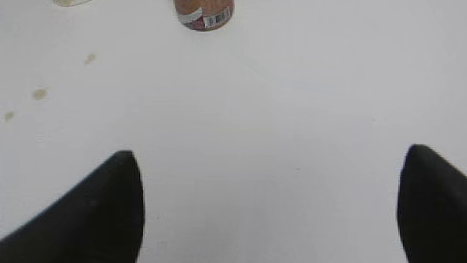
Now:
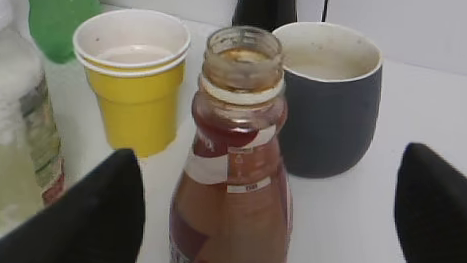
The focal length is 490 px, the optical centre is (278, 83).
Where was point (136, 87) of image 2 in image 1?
out of view
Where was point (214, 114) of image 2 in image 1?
out of view
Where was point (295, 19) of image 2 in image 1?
out of view
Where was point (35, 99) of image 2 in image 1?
out of view
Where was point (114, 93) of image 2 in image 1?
out of view
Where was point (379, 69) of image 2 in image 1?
out of view
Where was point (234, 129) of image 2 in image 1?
out of view
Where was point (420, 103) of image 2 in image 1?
out of view
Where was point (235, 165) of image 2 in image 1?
out of view
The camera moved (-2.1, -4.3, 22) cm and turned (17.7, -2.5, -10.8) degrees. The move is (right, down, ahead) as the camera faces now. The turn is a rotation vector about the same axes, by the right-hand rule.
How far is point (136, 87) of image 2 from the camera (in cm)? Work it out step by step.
Same point in image 1: out of view, so can't triangulate
Depth by eye ≈ 29.8 cm
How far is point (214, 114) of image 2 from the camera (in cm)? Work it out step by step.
Same point in image 1: out of view, so can't triangulate
Depth by eye ≈ 17.4 cm
